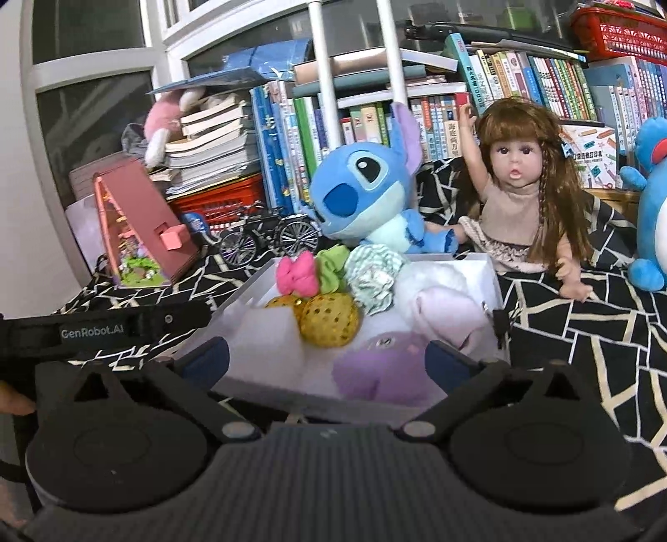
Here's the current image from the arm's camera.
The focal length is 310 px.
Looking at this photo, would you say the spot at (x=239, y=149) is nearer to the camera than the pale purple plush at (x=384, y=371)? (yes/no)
No.
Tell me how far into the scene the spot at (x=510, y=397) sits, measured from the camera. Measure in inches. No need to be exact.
3 inches.
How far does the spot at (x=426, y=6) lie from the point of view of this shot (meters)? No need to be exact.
0.50 meters.
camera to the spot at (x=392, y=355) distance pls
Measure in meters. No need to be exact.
0.22 meters.
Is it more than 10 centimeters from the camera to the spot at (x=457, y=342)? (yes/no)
Yes.
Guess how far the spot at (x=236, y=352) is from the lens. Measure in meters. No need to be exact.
0.26 meters.
